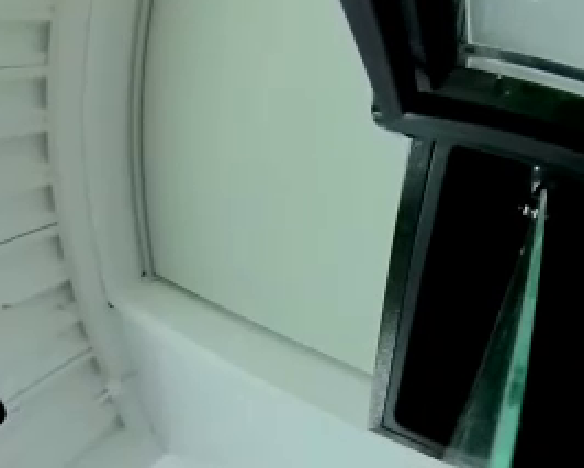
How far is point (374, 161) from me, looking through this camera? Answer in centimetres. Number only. 77.4
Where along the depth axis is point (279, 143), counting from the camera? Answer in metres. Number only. 0.956
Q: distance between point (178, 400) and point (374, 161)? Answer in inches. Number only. 53.9
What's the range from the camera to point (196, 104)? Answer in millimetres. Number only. 1179
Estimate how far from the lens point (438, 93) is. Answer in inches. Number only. 6.0
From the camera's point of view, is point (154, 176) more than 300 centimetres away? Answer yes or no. no
